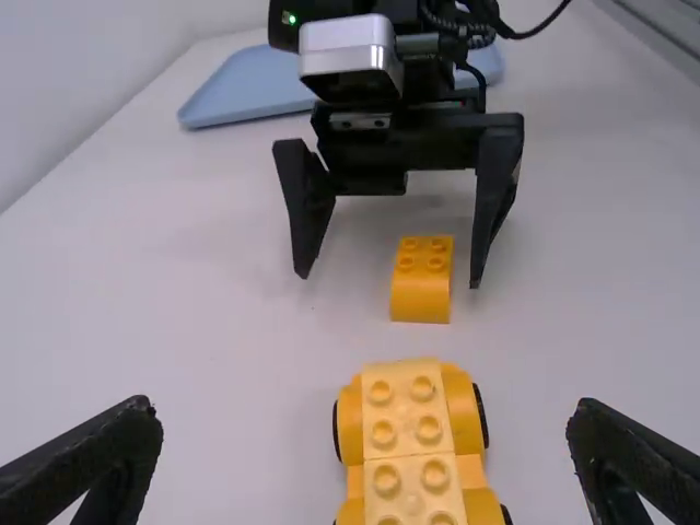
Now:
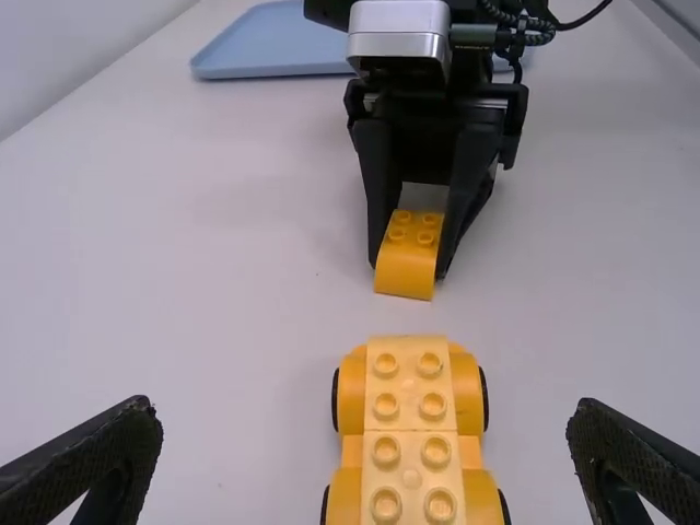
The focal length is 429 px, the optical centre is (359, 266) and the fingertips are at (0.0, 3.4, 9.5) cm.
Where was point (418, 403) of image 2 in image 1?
[414, 428]
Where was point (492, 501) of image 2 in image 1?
[495, 518]
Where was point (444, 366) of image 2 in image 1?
[436, 388]
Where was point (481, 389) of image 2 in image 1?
[477, 407]
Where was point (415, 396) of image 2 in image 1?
[410, 421]
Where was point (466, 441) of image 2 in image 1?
[468, 460]
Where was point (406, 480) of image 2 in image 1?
[407, 507]
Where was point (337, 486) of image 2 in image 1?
[343, 519]
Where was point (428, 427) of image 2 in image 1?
[425, 450]
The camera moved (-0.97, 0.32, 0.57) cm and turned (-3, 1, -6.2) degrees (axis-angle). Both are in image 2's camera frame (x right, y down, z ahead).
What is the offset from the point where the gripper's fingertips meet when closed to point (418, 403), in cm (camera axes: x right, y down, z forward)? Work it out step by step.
In image 1: (414, 428)
Lens distortion: small
Corrected for the turn = (414, 428) rotated by (3, -1, 6.2) degrees = (389, 407)
Disparity in x = 389 - 418 = -29 px
Pixels from centre = 389 - 359 = 30 px
Depth = (focal length · move right - pixels from centre · move ahead) / disparity = (429 · (-0.97) - 30 · 0.57) / (-29) = (-416.13 - 17.1) / (-29) = -433.23 / (-29) = 14.9 cm
Right of the camera = (x - centre x) · depth / focal length = (418 - 359) · 14.9 / 429 = 2.0 cm
Down from the camera = (y - centre y) · depth / focal length = (403 - 266) · 14.9 / 429 = 4.8 cm
From the fingertips = (right, down, depth) - fingertips = (2.0, 4.8, 14.9) - (0.0, 3.4, 9.5) = (2.0, 1.4, 5.4) cm
Would the fingertips close on that exact spot? no
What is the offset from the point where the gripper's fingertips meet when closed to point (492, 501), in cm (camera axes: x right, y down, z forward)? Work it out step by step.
In image 1: (495, 518)
Lens distortion: small
Corrected for the turn = (495, 518) rotated by (3, -1, 6.2) degrees = (457, 500)
Disparity in x = 457 - 492 = -35 px
Pixels from centre = 457 - 359 = 98 px
Depth = (focal length · move right - pixels from centre · move ahead) / disparity = (429 · (-0.97) - 98 · 0.57) / (-35) = (-416.13 - 55.86) / (-35) = -471.99 / (-35) = 13.5 cm
Right of the camera = (x - centre x) · depth / focal length = (492 - 359) · 13.5 / 429 = 4.2 cm
Down from the camera = (y - centre y) · depth / focal length = (501 - 266) · 13.5 / 429 = 7.4 cm
From the fingertips = (right, down, depth) - fingertips = (4.2, 7.4, 13.5) - (0.0, 3.4, 9.5) = (4.2, 4.0, 4.0) cm
Would the fingertips close on that exact spot? no
